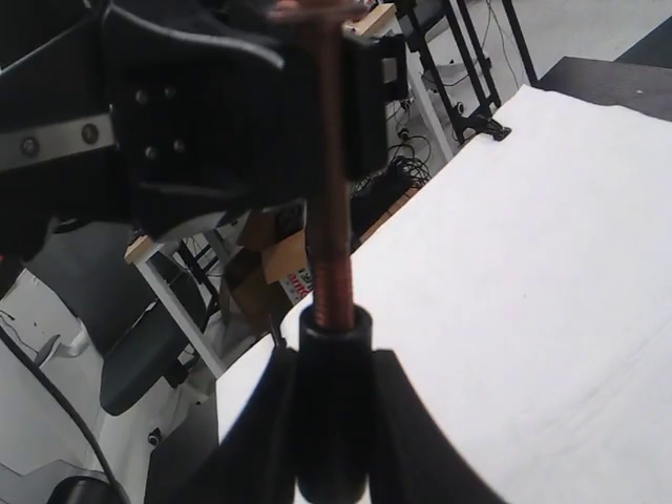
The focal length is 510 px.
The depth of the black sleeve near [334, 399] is 9.9 cm.
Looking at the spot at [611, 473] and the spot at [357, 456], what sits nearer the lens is the spot at [357, 456].
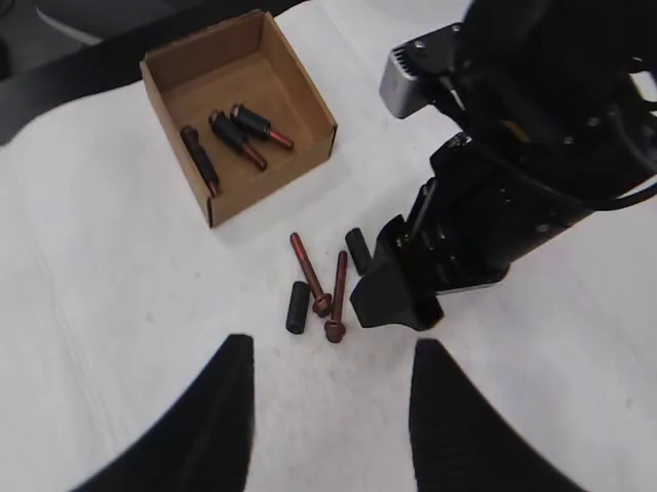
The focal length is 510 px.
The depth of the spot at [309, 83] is 48.3 cm.
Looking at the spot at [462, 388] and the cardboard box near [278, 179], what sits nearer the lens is the spot at [462, 388].
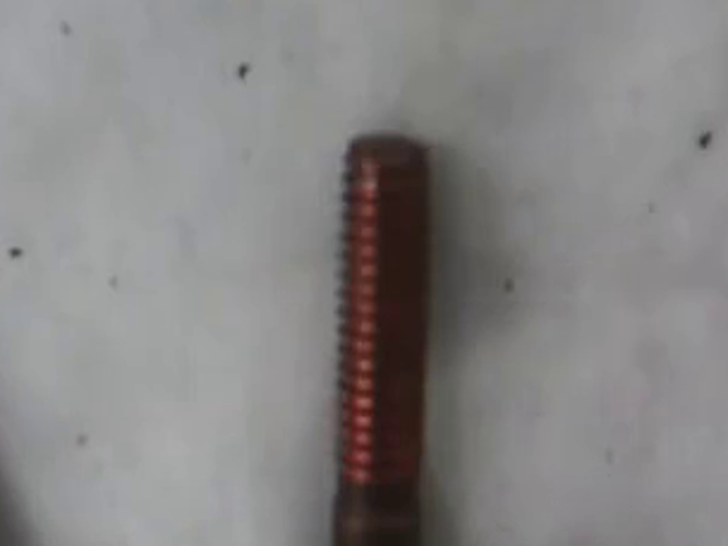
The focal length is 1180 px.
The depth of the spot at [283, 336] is 12.0 cm.
